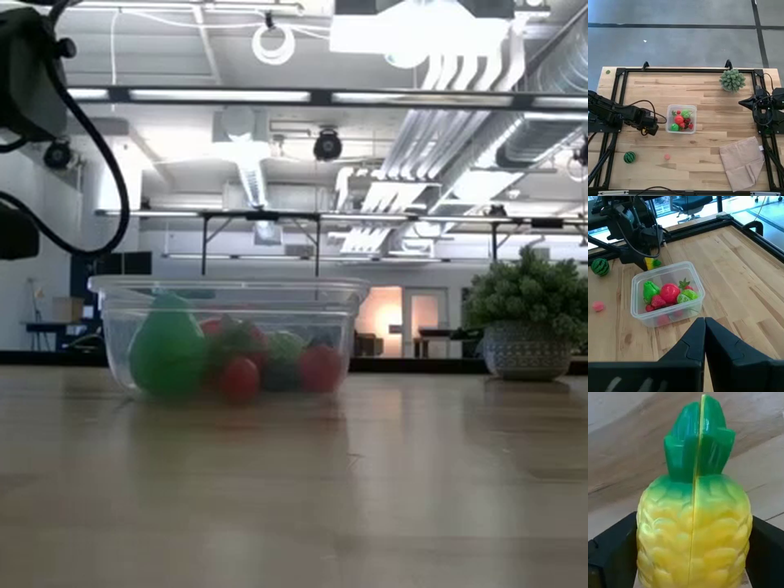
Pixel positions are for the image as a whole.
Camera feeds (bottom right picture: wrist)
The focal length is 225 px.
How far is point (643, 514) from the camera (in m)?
0.082
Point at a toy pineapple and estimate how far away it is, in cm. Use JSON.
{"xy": [693, 530], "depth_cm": 7.5}
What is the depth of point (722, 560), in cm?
7.7
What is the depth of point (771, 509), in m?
0.115
